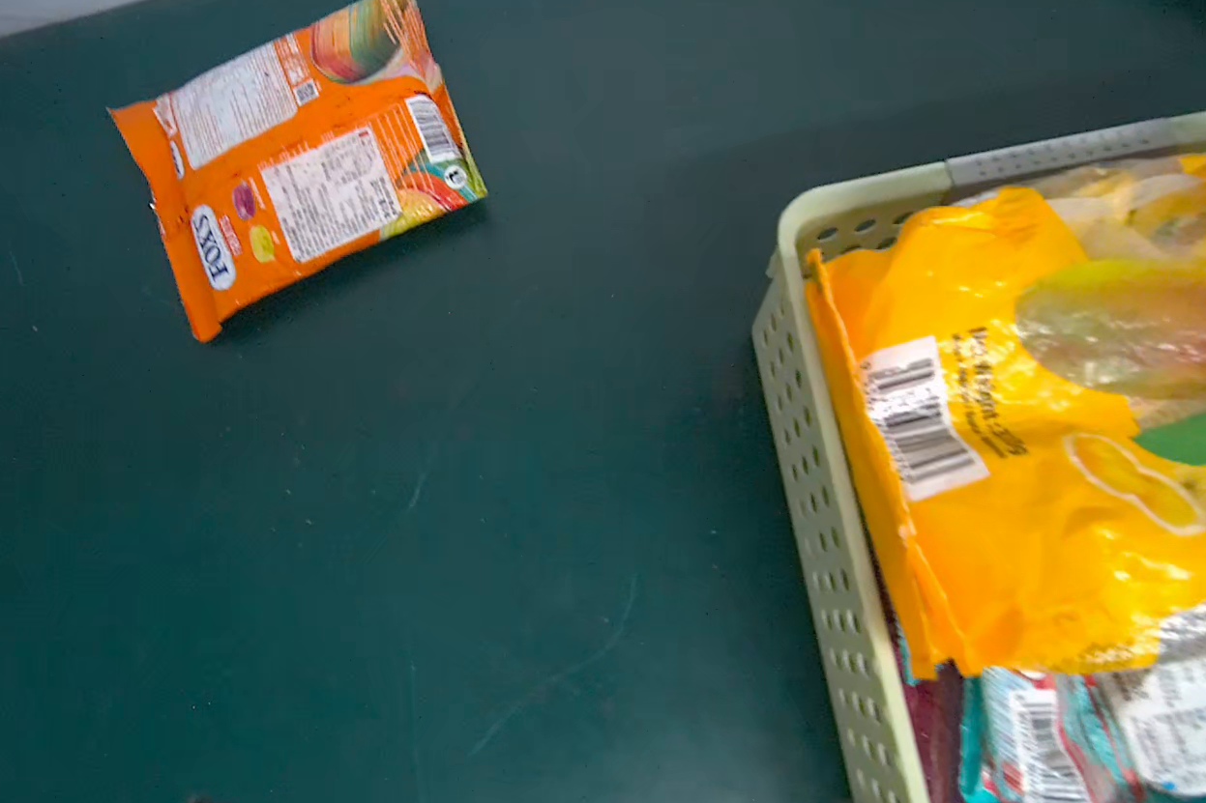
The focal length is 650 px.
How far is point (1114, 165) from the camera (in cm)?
20.7
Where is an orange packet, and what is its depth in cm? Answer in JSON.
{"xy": [306, 150], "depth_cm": 32.6}
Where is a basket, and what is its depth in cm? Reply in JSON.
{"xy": [847, 215], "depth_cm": 24.1}
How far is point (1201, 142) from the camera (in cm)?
23.0
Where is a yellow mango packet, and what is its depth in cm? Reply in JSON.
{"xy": [1151, 376], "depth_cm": 17.9}
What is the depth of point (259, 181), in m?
0.326
